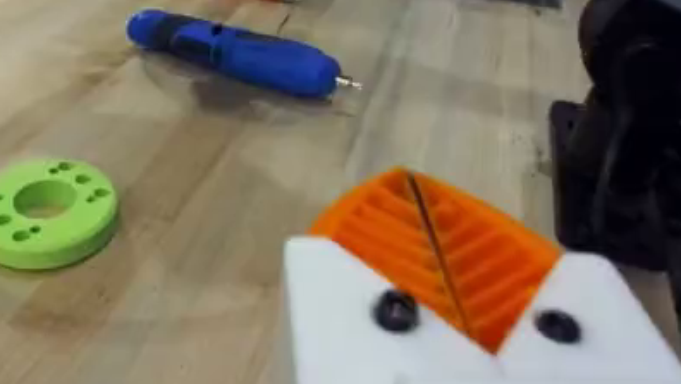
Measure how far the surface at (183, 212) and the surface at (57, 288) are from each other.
about 9.7 cm
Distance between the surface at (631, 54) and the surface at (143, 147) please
about 33.4 cm
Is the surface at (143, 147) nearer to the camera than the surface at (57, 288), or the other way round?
the surface at (57, 288)
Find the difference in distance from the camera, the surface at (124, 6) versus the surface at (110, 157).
about 20.8 cm
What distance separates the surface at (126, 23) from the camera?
about 62.2 cm
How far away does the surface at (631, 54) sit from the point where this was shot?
about 39.7 cm
